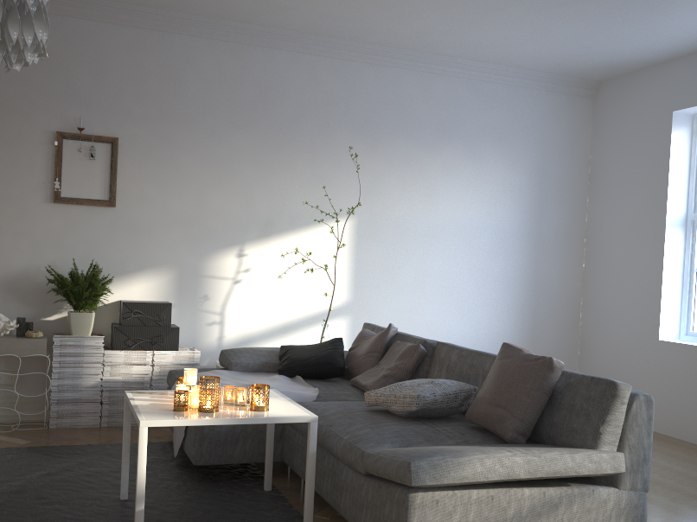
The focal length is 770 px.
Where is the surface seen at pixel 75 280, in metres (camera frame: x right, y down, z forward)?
(-1.72, 0.12, 4.84)

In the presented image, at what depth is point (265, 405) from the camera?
3.20 m

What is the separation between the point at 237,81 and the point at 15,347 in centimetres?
234

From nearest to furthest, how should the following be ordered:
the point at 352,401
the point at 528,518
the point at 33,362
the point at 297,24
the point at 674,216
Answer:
1. the point at 528,518
2. the point at 352,401
3. the point at 33,362
4. the point at 297,24
5. the point at 674,216

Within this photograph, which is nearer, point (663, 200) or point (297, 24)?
point (297, 24)

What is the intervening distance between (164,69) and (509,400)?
11.4ft

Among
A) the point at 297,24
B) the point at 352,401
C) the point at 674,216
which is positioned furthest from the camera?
the point at 674,216

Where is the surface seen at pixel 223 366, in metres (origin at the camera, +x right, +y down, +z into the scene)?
(-0.78, 0.66, 4.78)

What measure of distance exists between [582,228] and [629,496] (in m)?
3.96

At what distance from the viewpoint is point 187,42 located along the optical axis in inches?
212

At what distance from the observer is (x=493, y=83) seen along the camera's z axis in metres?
6.25

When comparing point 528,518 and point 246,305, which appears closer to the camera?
point 528,518

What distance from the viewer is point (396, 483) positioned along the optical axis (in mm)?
2716

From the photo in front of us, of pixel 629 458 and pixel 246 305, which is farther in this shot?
pixel 246 305

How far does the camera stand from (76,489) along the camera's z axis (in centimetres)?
361

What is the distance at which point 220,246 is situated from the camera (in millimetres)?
5478

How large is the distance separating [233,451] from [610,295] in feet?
12.1

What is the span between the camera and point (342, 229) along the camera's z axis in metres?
5.81

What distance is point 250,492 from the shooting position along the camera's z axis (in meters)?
3.71

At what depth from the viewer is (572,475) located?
278 centimetres

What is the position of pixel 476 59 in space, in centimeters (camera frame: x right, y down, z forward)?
(100, -157, 602)

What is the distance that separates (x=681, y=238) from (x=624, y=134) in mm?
998

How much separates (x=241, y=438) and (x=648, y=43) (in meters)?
3.89
